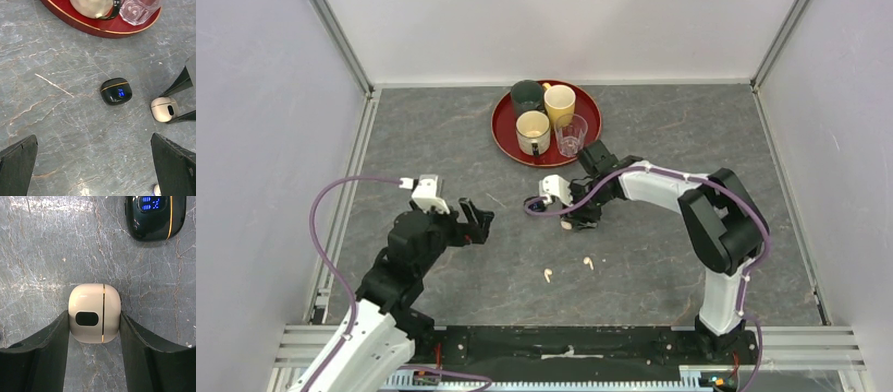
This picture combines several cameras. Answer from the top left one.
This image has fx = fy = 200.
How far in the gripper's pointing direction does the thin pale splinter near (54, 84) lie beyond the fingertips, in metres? 0.157 m from the fingertips.
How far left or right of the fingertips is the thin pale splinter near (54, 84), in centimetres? Approximately 6.4 cm to the left.
